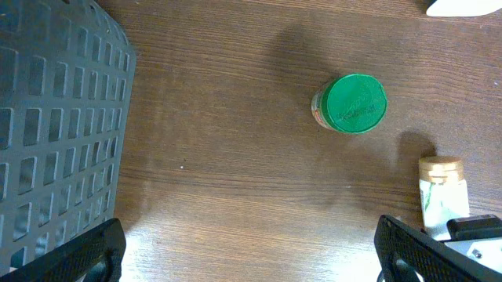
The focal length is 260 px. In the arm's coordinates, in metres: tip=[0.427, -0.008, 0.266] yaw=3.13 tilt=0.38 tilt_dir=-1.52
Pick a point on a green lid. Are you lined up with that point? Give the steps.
Green lid: pixel (354, 99)
Going straight down, the gripper lands at: (256, 150)
Error right in the picture ≈ 0.107 m
Error up in the picture ≈ 0.067 m
Picture right, in the arm's axes = (cos(yaw), sin(yaw)) = (cos(3.13), sin(3.13)) = (-1.000, 0.012)
Picture up, in the arm's axes = (-sin(yaw), cos(yaw)) = (-0.012, -1.000)
Move = error right × picture right + error up × picture up = 0.107 × (-1.000, 0.012) + 0.067 × (-0.012, -1.000) = (-0.108, -0.066) m
New position = tip + move = (0.427, -0.008) + (-0.108, -0.066) = (0.319, -0.074) m
Distance to move = √((-0.108)² + (-0.066)²) = 0.127 m
Lined up (within 0.02 m)? 0.127 ≥ 0.02, so no
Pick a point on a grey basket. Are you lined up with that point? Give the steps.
Grey basket: pixel (68, 57)
Going straight down, the gripper lands at: (256, 150)
Error right in the picture ≈ -0.156 m
Error up in the picture ≈ 0.093 m
Picture right, in the arm's axes = (cos(yaw), sin(yaw)) = (cos(3.13), sin(3.13)) = (-1.000, 0.012)
Picture up, in the arm's axes = (-sin(yaw), cos(yaw)) = (-0.012, -1.000)
Move = error right × picture right + error up × picture up = -0.156 × (-1.000, 0.012) + 0.093 × (-0.012, -1.000) = (0.155, -0.095) m
New position = tip + move = (0.427, -0.008) + (0.155, -0.095) = (0.582, -0.103) m
Distance to move = √(0.155² + (-0.095)²) = 0.182 m
Lined up (within 0.02 m)? 0.182 ≥ 0.02, so no
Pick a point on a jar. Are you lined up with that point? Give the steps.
Jar: pixel (443, 183)
Going straight down, the gripper lands at: (256, 150)
Error right in the picture ≈ 0.241 m
Error up in the picture ≈ -0.035 m
Picture right, in the arm's axes = (cos(yaw), sin(yaw)) = (cos(3.13), sin(3.13)) = (-1.000, 0.012)
Picture up, in the arm's axes = (-sin(yaw), cos(yaw)) = (-0.012, -1.000)
Move = error right × picture right + error up × picture up = 0.241 × (-1.000, 0.012) + (-0.035) × (-0.012, -1.000) = (-0.241, 0.038) m
New position = tip + move = (0.427, -0.008) + (-0.241, 0.038) = (0.186, 0.030) m
Distance to move = √((-0.241)² + 0.038²) = 0.244 m
Lined up (within 0.02 m)? 0.244 ≥ 0.02, so no
